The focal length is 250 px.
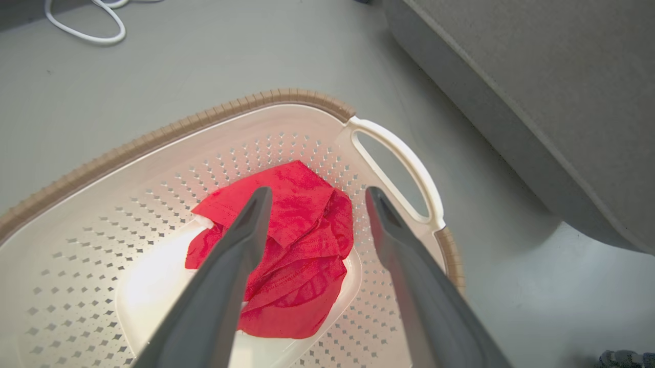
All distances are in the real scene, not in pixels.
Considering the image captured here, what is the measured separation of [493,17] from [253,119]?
295mm

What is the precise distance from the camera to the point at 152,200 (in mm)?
230

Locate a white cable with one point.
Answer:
(82, 36)

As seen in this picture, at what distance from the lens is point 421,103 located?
1.429 feet

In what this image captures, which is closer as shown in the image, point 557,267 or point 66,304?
point 66,304

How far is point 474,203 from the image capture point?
1.283 feet

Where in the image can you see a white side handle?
(404, 168)

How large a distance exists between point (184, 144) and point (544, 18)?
369 millimetres

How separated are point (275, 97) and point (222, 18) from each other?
304mm

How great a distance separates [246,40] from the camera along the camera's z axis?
1.311 feet

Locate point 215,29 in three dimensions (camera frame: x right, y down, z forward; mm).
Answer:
(-181, -236, 394)

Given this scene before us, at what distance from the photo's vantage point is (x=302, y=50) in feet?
1.371

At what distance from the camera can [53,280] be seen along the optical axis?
181 millimetres

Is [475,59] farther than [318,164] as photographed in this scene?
Yes

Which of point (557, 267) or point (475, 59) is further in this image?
point (557, 267)

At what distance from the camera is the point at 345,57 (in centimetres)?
43.2

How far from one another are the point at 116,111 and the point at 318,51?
311 millimetres

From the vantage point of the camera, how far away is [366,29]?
1.532 ft

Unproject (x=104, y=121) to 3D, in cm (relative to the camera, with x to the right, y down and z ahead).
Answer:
(-29.0, -7.1, 31.3)
